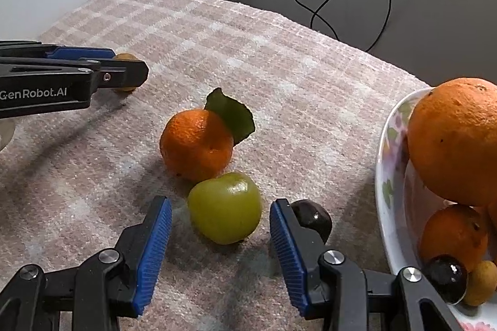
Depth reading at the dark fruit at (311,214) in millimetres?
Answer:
113mm
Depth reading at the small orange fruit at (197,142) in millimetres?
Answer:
128mm
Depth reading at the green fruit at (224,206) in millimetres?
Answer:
113mm
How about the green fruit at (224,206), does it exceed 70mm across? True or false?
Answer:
false
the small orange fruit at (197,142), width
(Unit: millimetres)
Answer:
36mm
